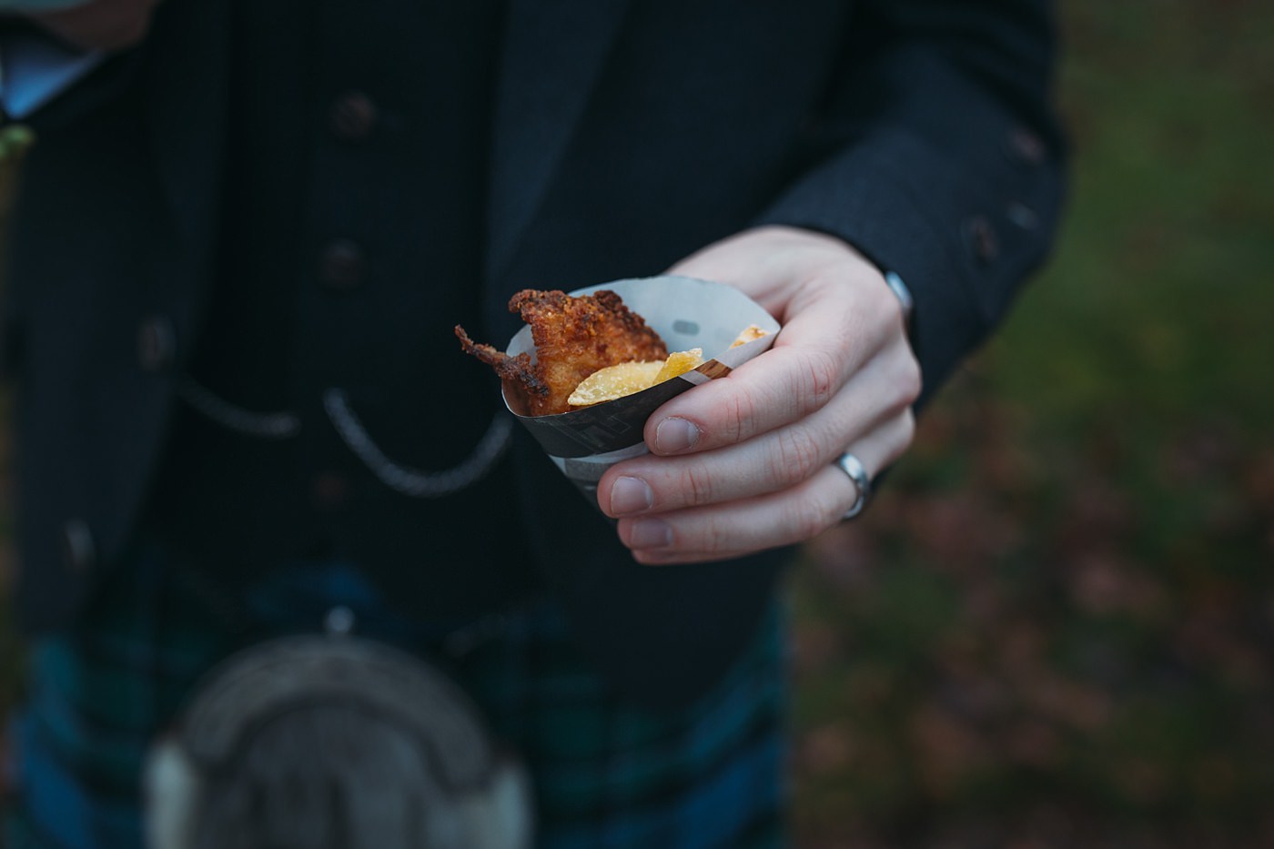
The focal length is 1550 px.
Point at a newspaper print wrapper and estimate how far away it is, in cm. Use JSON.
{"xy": [630, 413], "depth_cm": 47.9}
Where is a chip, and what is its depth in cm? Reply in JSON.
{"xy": [614, 382], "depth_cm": 48.5}
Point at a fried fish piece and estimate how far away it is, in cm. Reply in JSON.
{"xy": [569, 343], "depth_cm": 50.1}
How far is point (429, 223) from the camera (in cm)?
64.2
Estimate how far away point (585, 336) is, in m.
0.504
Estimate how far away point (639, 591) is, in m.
0.669
